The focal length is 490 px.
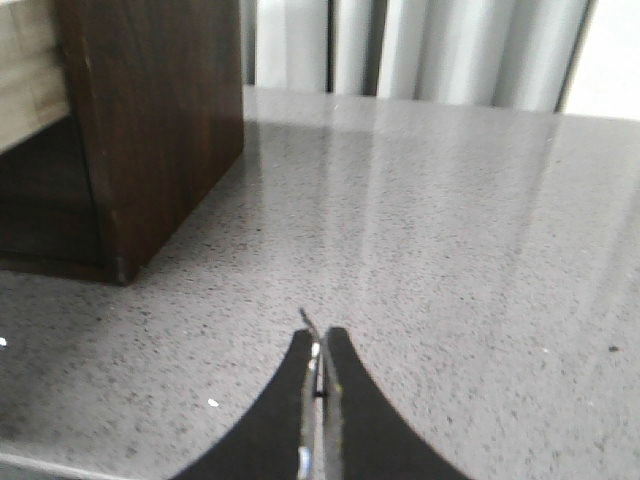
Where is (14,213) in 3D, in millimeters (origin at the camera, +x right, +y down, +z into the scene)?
(-185, -9, 304)

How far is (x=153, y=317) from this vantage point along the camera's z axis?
0.978 ft

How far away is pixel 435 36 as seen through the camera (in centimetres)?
69.8

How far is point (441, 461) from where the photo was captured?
0.068m

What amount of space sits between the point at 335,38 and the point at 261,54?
11.3 centimetres

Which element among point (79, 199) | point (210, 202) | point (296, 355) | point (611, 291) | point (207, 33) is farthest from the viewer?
point (210, 202)

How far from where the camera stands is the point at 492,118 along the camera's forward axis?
665 mm

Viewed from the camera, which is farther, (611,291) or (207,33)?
(207,33)

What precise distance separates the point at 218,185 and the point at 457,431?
0.302 meters

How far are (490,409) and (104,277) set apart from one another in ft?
0.794

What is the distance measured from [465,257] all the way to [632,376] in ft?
0.424

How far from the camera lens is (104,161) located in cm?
27.5

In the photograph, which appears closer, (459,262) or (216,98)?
(459,262)

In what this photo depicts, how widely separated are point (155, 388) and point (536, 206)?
0.356m

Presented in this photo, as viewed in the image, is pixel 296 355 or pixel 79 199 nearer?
pixel 296 355

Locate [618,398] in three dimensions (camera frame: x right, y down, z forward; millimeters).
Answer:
(157, 89, 259)

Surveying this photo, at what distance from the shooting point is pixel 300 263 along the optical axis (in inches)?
13.97

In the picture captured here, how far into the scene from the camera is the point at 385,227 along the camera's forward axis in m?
0.404

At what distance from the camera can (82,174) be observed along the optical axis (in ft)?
0.922

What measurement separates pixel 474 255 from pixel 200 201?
0.752ft

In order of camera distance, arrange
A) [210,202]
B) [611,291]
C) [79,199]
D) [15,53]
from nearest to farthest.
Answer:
[15,53]
[79,199]
[611,291]
[210,202]

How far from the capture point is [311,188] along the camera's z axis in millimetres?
462

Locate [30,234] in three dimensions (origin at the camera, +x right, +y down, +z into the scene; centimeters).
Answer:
(-17.9, 0.4, 31.1)
